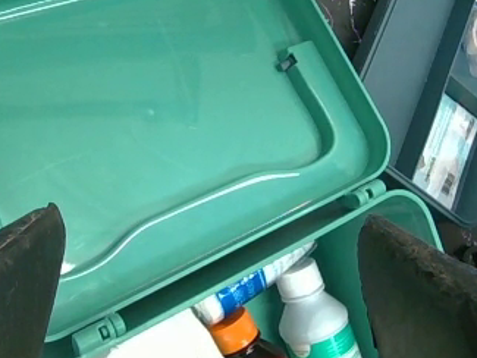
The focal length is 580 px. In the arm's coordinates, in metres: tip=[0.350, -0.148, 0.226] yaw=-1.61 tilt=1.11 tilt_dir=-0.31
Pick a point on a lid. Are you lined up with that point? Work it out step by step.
Lid: at (122, 90)
Where the gripper would land, going straight down: (81, 234)
Offset right in the picture ~ 0.018 m
Offset up in the picture ~ 0.070 m
Picture right, in the arm's axes = (cos(yaw), sin(yaw)) = (cos(-1.61), sin(-1.61)) = (-0.039, -0.999)
Picture up, in the arm's axes = (-sin(yaw), cos(yaw)) = (0.999, -0.039)
Move = offset right * picture right + offset up * picture up = 0.018 * (-0.039, -0.999) + 0.070 * (0.999, -0.039) = (0.069, -0.021) m
Target = tip + move = (0.350, -0.148) + (0.069, -0.021) = (0.419, -0.169) m
Length of the move = sqrt(0.069**2 + (-0.021)**2) = 0.072 m
Lined up (within 0.02 m)? 0.072 >= 0.02, so no
